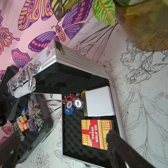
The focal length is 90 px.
### Tell me how far into the scene the red card deck seen at <95, 133> sits, measured from the camera. Measure in centimeters.
27.5 cm

### Give me the depth of the surface at <16, 56>. Measure in centimeters.
46.9 cm

### Of the two, the surface at <14, 21> and the surface at <142, 39>, which one is farther back?
The surface at <14, 21>

### Q: distance between the red card deck seen at <95, 133> and the surface at <14, 21>? Measure in centimeters.
51.0 cm

### how far away is the surface at <142, 39> from the surface at <7, 108>
Measure in centimeters.
37.7 cm

